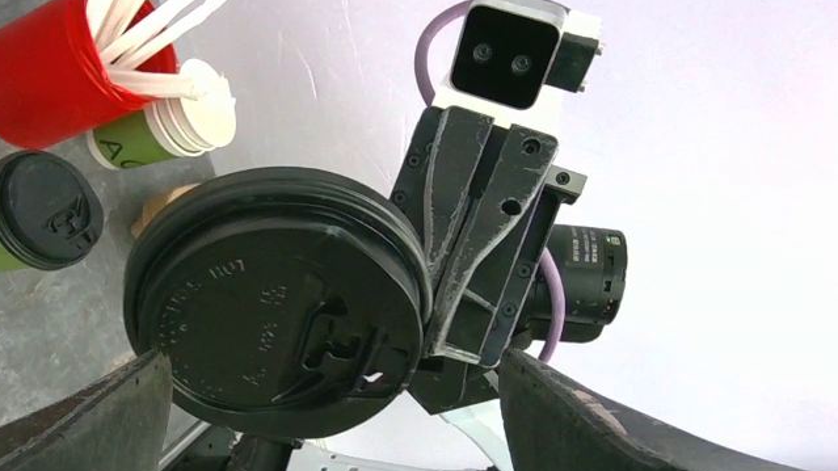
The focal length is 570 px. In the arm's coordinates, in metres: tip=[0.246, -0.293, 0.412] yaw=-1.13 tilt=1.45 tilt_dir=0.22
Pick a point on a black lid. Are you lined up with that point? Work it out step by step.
Black lid: pixel (38, 197)
Where the gripper would land if it went straight down: (274, 372)
Error right in the picture ~ 0.075 m (as if seen from straight overhead; perspective puts the point's pixel left of the landing spot)
Error up in the picture ~ 0.189 m
Picture right, in the arm's axes = (cos(yaw), sin(yaw)) = (cos(-1.13), sin(-1.13)) = (0.427, -0.904)
Picture up, in the arm's axes = (-sin(yaw), cos(yaw)) = (0.904, 0.427)
Move = error right * picture right + error up * picture up = 0.075 * (0.427, -0.904) + 0.189 * (0.904, 0.427) = (0.203, 0.013) m
Goal = tip + move = (0.246, -0.293) + (0.203, 0.013) = (0.449, -0.280) m
Length of the move = sqrt(0.203**2 + 0.013**2) = 0.203 m
Lined up (within 0.02 m)? 0.203 >= 0.02, so no
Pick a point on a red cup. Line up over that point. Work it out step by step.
Red cup: pixel (42, 93)
Where the gripper would land if it went straight down: (274, 372)
Error right in the picture ~ 0.075 m (as if seen from straight overhead; perspective puts the point's pixel left of the landing spot)
Error up in the picture ~ 0.304 m
Picture right, in the arm's axes = (cos(yaw), sin(yaw)) = (cos(-1.13), sin(-1.13)) = (0.427, -0.904)
Picture up, in the arm's axes = (-sin(yaw), cos(yaw)) = (0.904, 0.427)
Move = error right * picture right + error up * picture up = 0.075 * (0.427, -0.904) + 0.304 * (0.904, 0.427) = (0.307, 0.062) m
Goal = tip + move = (0.246, -0.293) + (0.307, 0.062) = (0.553, -0.231) m
Length of the move = sqrt(0.307**2 + 0.062**2) = 0.313 m
Already lined up (within 0.02 m)? 0.313 >= 0.02, so no
